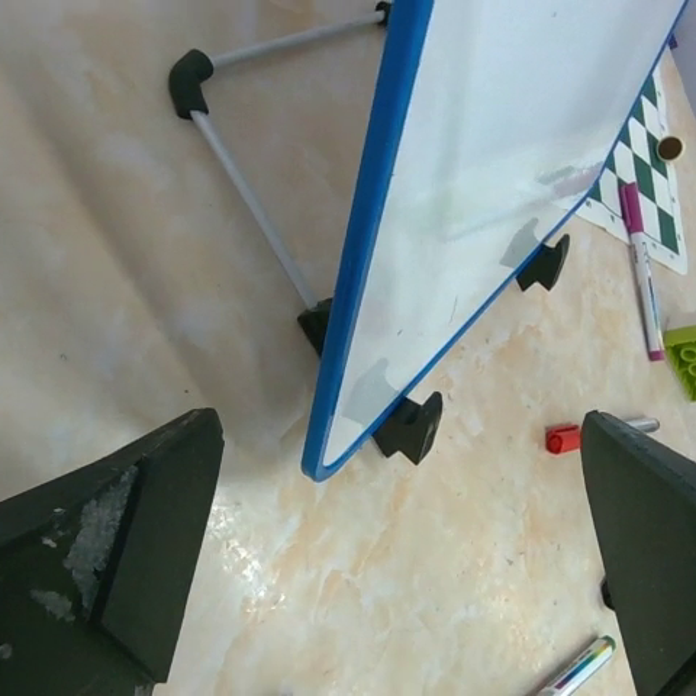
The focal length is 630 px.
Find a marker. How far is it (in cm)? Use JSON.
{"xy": [631, 209], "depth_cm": 48.7}
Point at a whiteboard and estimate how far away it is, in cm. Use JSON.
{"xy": [511, 76], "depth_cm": 16.9}
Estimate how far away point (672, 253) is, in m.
0.550
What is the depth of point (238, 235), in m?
0.232
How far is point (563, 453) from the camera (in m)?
0.365
